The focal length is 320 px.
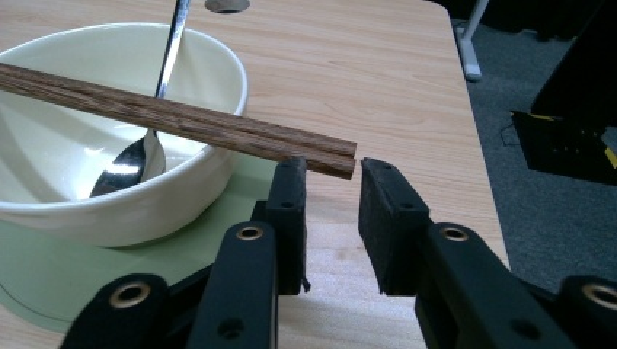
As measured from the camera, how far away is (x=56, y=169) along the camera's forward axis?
0.165 metres

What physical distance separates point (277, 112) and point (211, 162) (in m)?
0.141

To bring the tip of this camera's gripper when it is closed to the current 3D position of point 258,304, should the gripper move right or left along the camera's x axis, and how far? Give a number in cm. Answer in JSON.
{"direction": "left", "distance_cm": 1.7}

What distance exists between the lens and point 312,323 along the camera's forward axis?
144 millimetres

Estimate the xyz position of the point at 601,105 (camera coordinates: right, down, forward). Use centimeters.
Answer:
(97.3, -22.8, 104.1)

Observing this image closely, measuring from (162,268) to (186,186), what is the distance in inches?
2.34

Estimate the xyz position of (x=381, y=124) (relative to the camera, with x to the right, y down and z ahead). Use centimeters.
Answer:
(5.5, -3.7, 23.5)

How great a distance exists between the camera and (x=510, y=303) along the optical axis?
0.051 meters

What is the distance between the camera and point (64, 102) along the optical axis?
12.3 cm

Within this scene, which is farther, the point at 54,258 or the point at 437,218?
the point at 437,218

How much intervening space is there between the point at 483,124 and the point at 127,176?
4.481ft

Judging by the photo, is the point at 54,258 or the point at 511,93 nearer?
the point at 54,258

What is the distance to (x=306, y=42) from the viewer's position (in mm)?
305

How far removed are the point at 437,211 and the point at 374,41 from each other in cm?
20.0

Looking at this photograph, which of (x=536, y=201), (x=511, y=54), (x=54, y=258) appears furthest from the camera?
(x=511, y=54)

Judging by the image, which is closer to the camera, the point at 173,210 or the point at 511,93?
the point at 173,210

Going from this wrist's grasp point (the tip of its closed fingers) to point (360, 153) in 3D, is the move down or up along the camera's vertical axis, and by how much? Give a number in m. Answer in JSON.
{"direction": "up", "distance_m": 0.021}

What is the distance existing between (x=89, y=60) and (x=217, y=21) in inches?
7.29

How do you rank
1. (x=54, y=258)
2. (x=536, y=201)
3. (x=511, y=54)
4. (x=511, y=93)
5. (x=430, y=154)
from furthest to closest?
(x=511, y=54) > (x=511, y=93) > (x=536, y=201) > (x=430, y=154) > (x=54, y=258)

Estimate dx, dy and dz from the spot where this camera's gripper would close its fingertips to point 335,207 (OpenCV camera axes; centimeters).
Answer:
(0.7, 1.3, 7.3)

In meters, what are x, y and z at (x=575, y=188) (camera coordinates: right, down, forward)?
(0.904, 0.048, 1.060)

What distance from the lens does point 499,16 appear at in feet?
5.803

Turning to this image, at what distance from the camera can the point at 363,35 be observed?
320mm

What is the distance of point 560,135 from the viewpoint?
3.741ft

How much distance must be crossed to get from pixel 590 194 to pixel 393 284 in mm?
1332

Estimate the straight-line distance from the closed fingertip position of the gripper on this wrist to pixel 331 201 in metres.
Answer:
0.076

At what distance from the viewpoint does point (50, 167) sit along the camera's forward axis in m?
0.162
